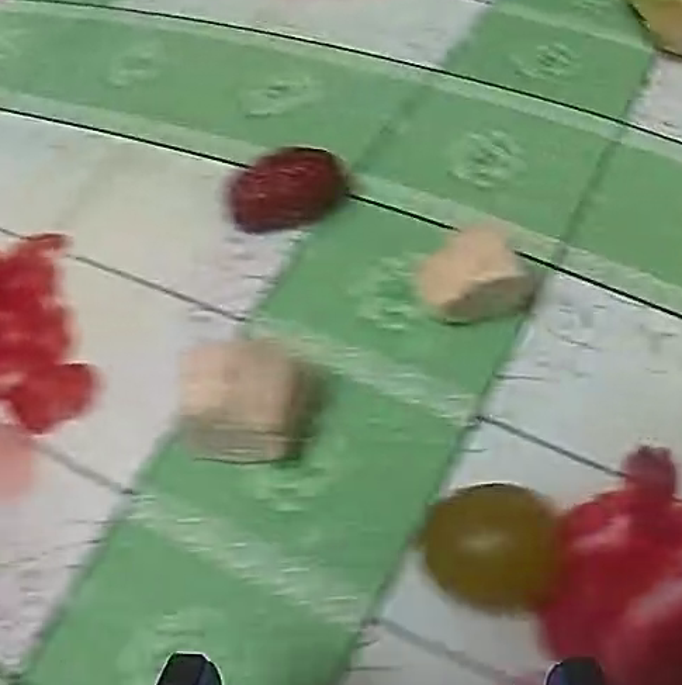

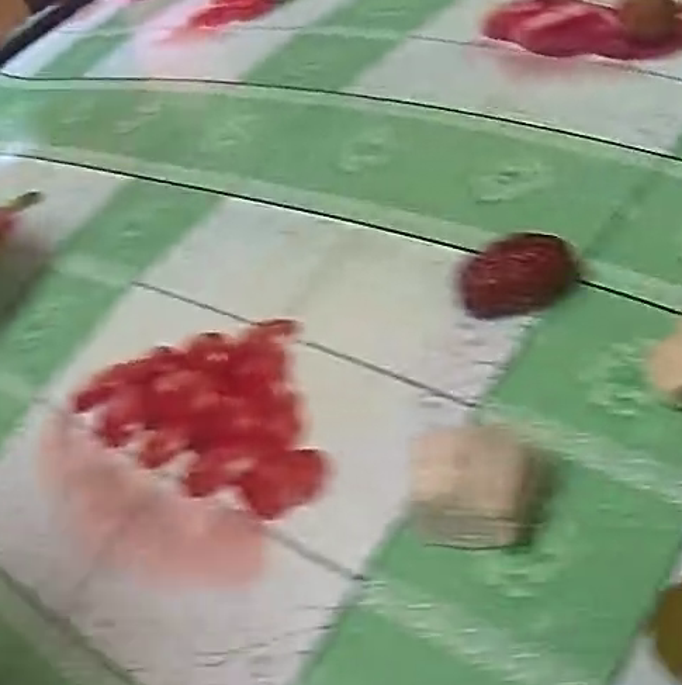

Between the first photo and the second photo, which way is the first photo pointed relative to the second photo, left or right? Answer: right
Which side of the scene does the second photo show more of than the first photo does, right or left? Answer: left
